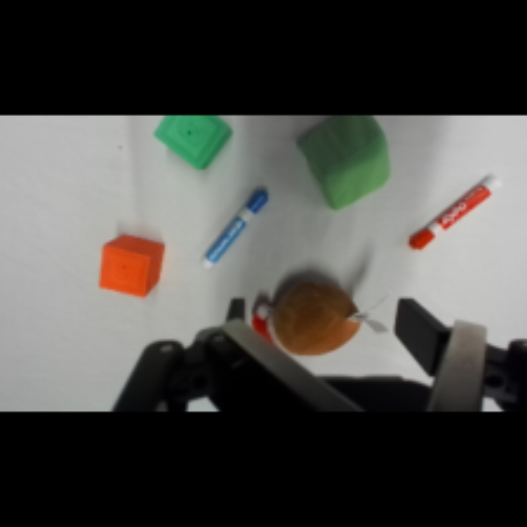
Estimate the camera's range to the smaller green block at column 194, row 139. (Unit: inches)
11.7in.

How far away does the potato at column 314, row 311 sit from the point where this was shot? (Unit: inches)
13.1in.

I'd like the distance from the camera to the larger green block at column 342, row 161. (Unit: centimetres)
31.8cm.

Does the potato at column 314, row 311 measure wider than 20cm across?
No.

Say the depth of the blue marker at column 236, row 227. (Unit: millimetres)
355mm.

